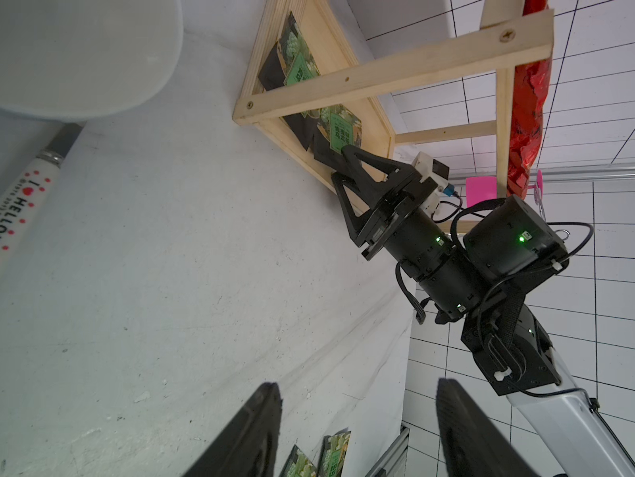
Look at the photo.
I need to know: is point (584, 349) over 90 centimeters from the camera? no
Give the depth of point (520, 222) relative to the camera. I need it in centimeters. Looks like 18.4 centimeters.
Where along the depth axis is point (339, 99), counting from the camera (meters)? It's about 0.191 meters away.
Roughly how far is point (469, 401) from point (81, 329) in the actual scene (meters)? roughly 0.206 meters
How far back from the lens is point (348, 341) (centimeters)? 44.2 centimeters.
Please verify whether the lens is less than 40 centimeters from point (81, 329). yes
